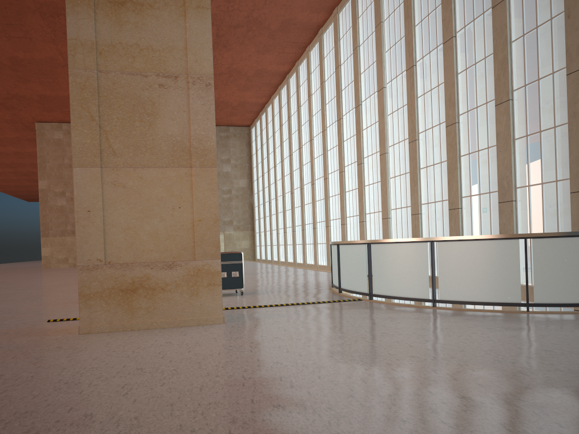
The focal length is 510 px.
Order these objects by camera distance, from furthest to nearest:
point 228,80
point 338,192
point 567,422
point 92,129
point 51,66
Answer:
point 228,80, point 51,66, point 338,192, point 92,129, point 567,422

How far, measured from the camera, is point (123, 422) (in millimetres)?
4957

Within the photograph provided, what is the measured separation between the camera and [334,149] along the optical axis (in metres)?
35.7

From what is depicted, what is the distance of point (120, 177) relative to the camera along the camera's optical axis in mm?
10953

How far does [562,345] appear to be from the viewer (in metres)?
7.72

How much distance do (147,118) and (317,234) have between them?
2941 cm

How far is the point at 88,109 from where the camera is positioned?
10858 mm

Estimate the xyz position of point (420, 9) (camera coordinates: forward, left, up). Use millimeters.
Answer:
(23979, -6042, 9526)

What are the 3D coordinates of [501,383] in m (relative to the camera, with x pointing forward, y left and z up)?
(5.80, -2.48, -1.95)

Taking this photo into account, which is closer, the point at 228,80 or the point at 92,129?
the point at 92,129

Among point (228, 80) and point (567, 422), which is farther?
point (228, 80)

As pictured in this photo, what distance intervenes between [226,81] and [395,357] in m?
44.6

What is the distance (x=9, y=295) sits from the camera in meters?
21.4

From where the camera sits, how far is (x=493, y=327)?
9.47 m

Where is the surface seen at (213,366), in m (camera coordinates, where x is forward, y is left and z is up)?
(7.20, 1.11, -2.17)

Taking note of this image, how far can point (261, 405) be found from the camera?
5316 millimetres

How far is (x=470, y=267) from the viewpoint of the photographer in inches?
468

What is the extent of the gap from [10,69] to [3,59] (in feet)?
7.82

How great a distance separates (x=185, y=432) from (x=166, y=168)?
7473mm

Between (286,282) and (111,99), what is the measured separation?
1355cm

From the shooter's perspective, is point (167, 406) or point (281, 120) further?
point (281, 120)

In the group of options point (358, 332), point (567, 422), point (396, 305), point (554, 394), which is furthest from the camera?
point (396, 305)

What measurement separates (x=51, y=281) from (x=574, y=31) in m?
29.7
